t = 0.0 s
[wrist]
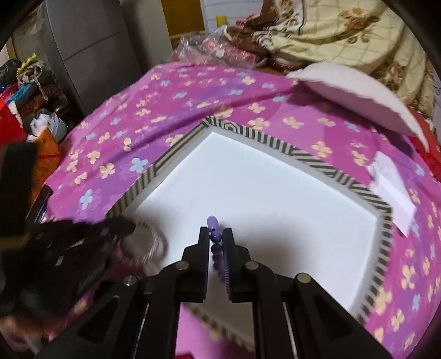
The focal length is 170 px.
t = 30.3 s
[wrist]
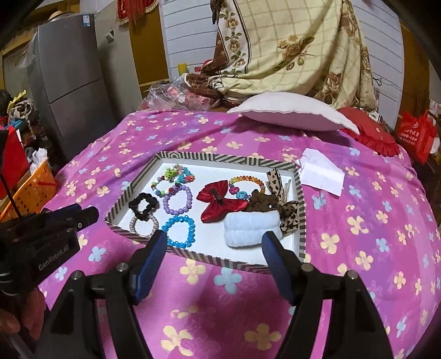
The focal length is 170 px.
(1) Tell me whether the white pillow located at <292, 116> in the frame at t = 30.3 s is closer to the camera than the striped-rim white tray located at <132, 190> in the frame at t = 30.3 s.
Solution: No.
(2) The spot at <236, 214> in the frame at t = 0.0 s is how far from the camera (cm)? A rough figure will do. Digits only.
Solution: 21
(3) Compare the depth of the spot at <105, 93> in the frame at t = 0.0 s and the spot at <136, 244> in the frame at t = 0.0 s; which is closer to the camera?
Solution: spot at <136, 244> in the frame at t = 0.0 s
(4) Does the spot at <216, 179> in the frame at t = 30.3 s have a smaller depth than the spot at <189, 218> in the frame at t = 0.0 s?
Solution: No.
